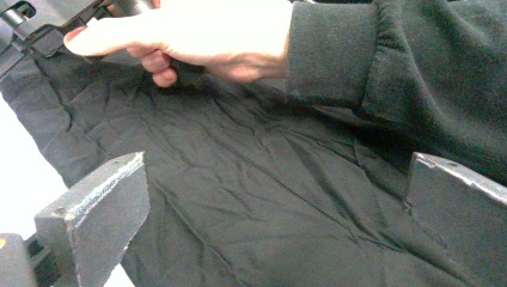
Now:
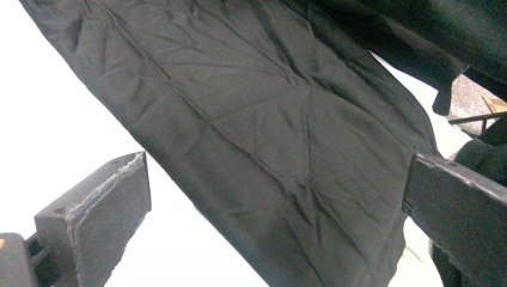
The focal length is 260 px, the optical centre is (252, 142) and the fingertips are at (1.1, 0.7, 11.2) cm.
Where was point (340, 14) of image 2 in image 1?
[388, 151]
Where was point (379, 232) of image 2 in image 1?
out of view
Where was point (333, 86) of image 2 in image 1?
[409, 246]
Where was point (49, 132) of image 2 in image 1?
out of view
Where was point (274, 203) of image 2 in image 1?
out of view
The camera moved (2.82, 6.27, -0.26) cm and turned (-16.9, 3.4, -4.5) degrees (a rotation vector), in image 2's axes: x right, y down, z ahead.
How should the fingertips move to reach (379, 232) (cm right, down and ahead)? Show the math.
Match in image 1: out of view, so can't triangulate
Depth ~ 13.4 cm
Right of the camera = (x - centre x) * depth / focal length = (379 - 252) * 13.4 / 260 = 6.5 cm
Down from the camera = (y - centre y) * depth / focal length = (232 - 142) * 13.4 / 260 = 4.6 cm
Offset = (right, down, depth) - fingertips = (6.5, 4.6, 13.4) - (1.1, 0.7, 11.2) = (5.4, 3.9, 2.2) cm
Between the fingers? no
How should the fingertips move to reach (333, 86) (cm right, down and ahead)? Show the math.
Match in image 1: (409, 246)
Lens distortion: small
Without the rotation = (409, 246) rotated by (16.9, -3.4, 4.5) degrees = (373, 172)
Shift in y = 172 - 86 = 86 px
Pixels from centre = 172 - 142 = 30 px
Depth = (focal length * move down - pixels from centre * move ahead) / shift = (260 * 6.27 - 30 * (-0.26)) / 86 = (1630.2 - (-7.8)) / 86 = 1638 / 86 = 19.0 cm
Right of the camera = (x - centre x) * depth / focal length = (333 - 252) * 19.0 / 260 = 5.9 cm
Down from the camera = (y - centre y) * depth / focal length = (86 - 142) * 19.0 / 260 = -4.1 cm
Offset = (right, down, depth) - fingertips = (5.9, -4.1, 19.0) - (1.1, 0.7, 11.2) = (4.8, -4.8, 7.8) cm
Between the fingers? no
